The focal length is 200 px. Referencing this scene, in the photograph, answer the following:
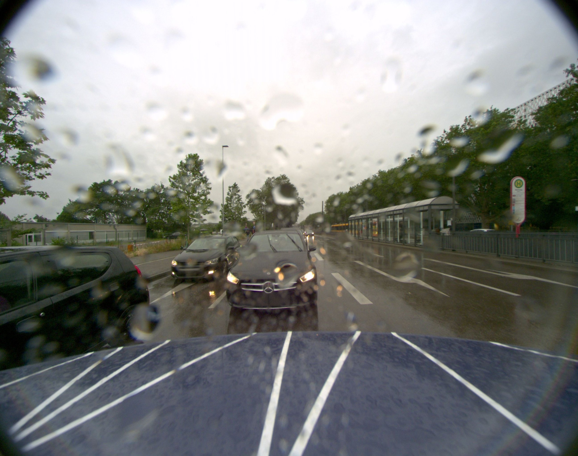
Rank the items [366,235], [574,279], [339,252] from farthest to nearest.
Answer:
1. [366,235]
2. [339,252]
3. [574,279]

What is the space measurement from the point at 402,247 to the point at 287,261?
1291cm

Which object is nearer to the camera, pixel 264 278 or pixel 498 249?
pixel 264 278

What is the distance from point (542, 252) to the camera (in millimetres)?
6709

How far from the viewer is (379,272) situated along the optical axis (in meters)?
7.38

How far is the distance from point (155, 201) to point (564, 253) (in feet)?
232

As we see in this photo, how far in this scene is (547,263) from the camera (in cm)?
655

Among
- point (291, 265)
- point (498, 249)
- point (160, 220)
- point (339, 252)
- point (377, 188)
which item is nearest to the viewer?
point (291, 265)

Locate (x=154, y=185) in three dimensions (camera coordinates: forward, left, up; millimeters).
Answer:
(59104, 39423, 13116)

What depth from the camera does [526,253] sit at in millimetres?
7179

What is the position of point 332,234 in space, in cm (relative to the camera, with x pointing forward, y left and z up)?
(3978, -822, -75)

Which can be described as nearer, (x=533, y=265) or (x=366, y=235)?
(x=533, y=265)

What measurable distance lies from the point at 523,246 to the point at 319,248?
11418mm

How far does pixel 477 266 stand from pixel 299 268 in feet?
26.3

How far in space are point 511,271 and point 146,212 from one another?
70329 mm

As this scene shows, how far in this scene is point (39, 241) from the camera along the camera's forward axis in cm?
3251

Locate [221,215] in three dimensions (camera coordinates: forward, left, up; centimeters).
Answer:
(3076, 1034, 218)

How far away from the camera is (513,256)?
25.0 feet

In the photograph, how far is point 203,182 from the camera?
19426 millimetres

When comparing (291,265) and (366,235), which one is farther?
(366,235)

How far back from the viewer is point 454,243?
1022cm

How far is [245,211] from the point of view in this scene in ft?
104

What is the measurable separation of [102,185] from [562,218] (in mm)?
99541
